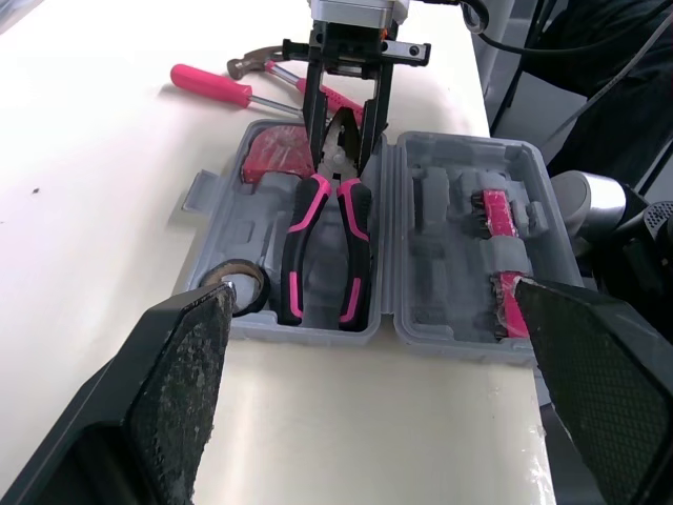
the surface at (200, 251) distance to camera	10.4 in
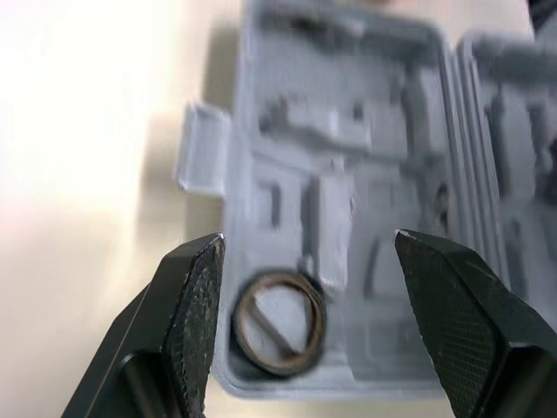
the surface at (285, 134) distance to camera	6.7 in
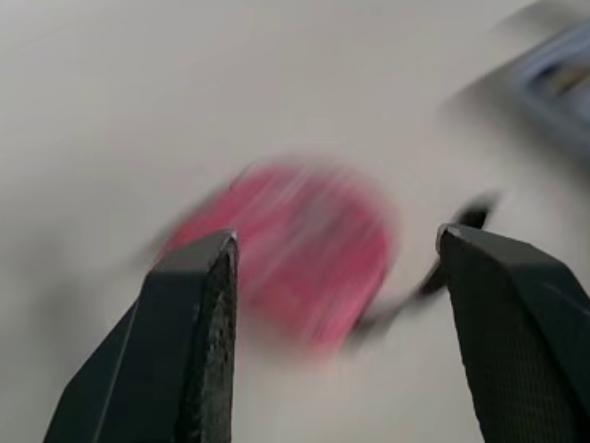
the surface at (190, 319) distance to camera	2.7 in
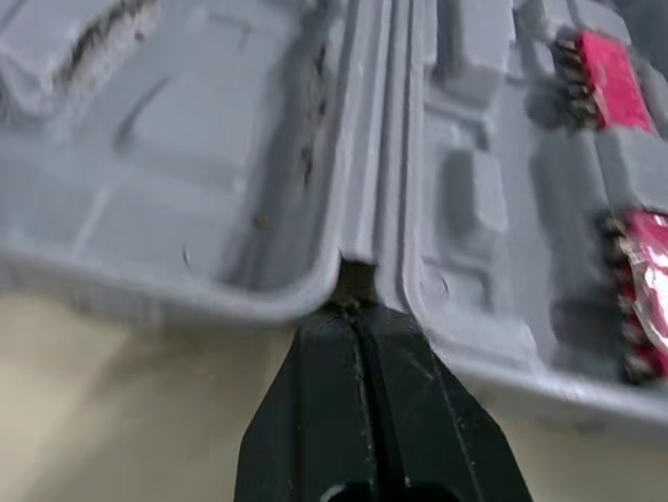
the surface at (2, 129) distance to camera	4.1 in
